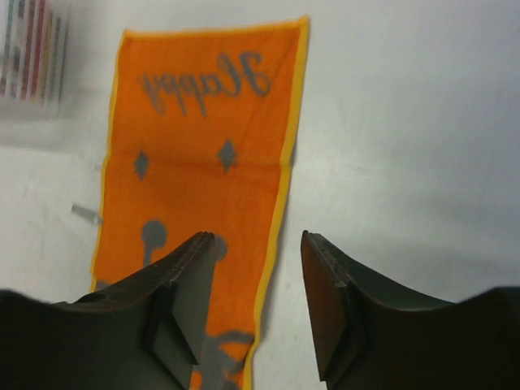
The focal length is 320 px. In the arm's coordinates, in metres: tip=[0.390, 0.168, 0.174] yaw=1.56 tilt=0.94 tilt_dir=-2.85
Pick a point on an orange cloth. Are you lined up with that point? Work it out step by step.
Orange cloth: at (205, 113)
Going straight down, the gripper lands at: (321, 215)
Error right in the picture ≈ -0.132 m
Error up in the picture ≈ 0.112 m
Picture right, in the arm's axes = (cos(yaw), sin(yaw)) = (cos(1.56), sin(1.56)) = (0.011, 1.000)
Picture up, in the arm's axes = (-sin(yaw), cos(yaw)) = (-1.000, 0.011)
Move = error right · picture right + error up · picture up = -0.132 · (0.011, 1.000) + 0.112 · (-1.000, 0.011) = (-0.113, -0.131) m
Goal = tip + move = (0.390, 0.168) + (-0.113, -0.131) = (0.277, 0.037) m
Distance to move = √((-0.113)² + (-0.131)²) = 0.173 m
Lined up (within 0.02 m)? 0.173 ≥ 0.02, so no
